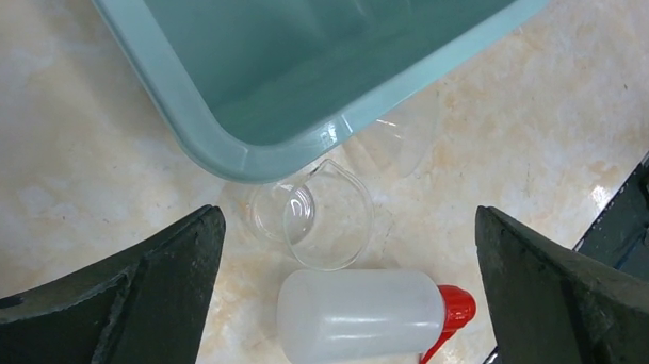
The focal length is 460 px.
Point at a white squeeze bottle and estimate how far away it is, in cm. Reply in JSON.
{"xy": [354, 313], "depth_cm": 28.6}
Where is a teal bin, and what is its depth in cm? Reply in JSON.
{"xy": [294, 11], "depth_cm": 32.2}
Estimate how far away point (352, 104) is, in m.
0.178
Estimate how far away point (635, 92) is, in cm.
52.9
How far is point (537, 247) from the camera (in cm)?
10.4
